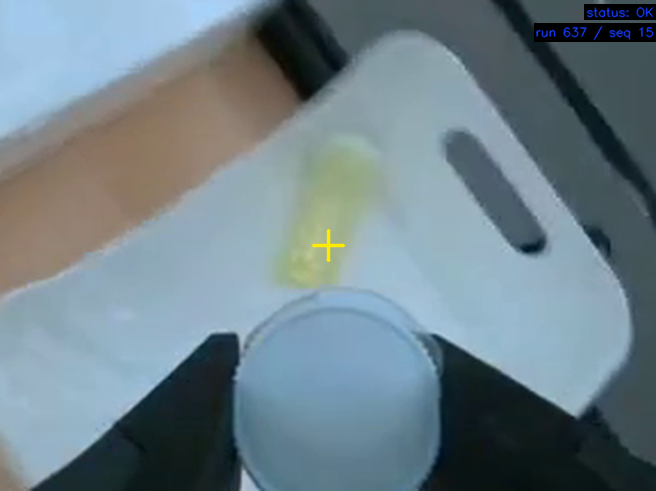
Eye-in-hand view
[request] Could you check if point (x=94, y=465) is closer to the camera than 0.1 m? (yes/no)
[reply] yes
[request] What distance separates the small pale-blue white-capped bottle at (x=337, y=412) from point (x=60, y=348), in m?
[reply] 0.19 m
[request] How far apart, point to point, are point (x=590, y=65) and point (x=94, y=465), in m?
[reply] 1.88 m
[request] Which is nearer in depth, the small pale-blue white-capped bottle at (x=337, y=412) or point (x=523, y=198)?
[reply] the small pale-blue white-capped bottle at (x=337, y=412)
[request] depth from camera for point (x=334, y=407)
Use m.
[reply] 0.09 m
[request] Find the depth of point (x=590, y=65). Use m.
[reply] 1.79 m
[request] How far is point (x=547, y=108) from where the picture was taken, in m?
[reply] 1.67 m
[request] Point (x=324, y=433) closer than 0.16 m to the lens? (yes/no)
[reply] yes
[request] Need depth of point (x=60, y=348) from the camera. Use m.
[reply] 0.25 m
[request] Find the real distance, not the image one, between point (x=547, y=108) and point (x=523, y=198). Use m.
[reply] 1.46 m
